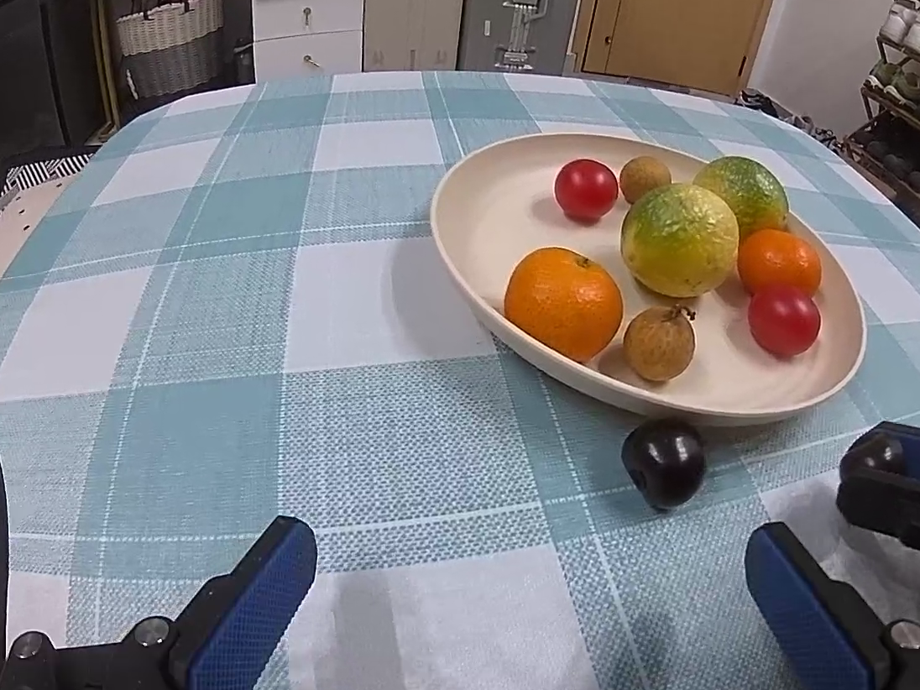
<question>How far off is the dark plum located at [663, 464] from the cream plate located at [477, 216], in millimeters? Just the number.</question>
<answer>178</answer>
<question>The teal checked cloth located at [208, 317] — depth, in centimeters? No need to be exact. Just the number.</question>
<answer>22</answer>
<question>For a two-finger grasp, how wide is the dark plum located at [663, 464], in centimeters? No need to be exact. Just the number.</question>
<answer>3</answer>
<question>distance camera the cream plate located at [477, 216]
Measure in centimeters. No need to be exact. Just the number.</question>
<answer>28</answer>
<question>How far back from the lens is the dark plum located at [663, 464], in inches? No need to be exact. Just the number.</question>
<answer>7</answer>
